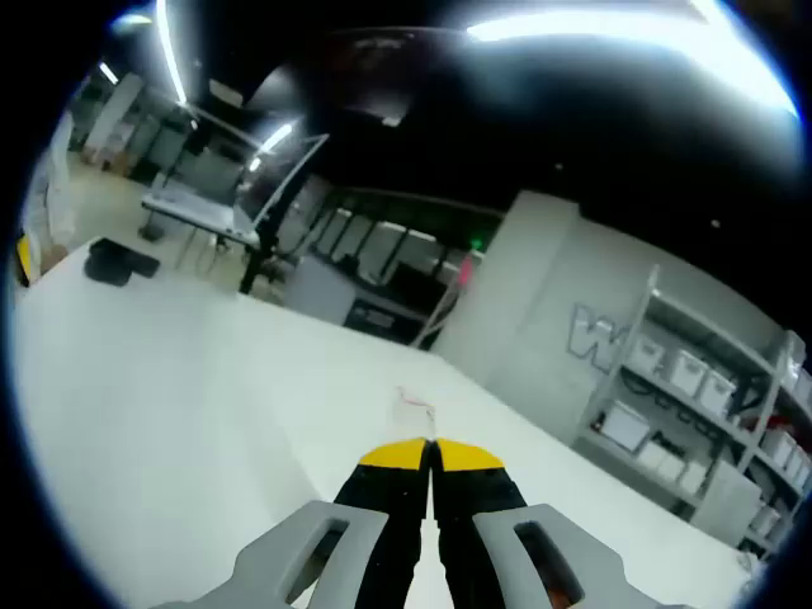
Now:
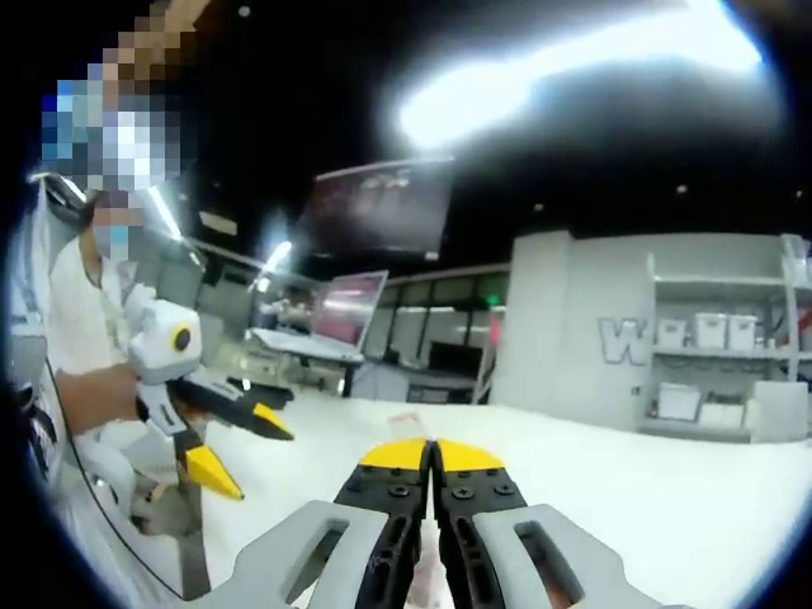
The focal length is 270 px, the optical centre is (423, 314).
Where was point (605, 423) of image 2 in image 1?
[544, 412]
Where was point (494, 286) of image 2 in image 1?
[482, 230]
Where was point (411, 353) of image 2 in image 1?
[375, 268]
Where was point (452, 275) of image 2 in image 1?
[443, 204]
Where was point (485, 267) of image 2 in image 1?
[480, 208]
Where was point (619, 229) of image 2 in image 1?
[632, 229]
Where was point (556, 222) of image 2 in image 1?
[570, 192]
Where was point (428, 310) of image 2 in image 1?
[407, 231]
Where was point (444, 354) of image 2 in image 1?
[406, 280]
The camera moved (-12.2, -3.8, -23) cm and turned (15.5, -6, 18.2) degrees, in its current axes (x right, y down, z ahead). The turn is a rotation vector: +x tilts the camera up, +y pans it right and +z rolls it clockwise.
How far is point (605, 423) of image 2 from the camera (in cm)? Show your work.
Same point in image 1: (544, 412)
Lens distortion: too large to triangulate
Depth: about 207.3 cm
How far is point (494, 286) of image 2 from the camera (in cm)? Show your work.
Same point in image 1: (482, 230)
Lens distortion: small
Corrected for the turn = (482, 230) rotated by (-15.5, 6, -18.2) degrees = (491, 286)
Disparity in x = 491 - 494 = -3 px, too small to triangulate
Depth: about 392.9 cm
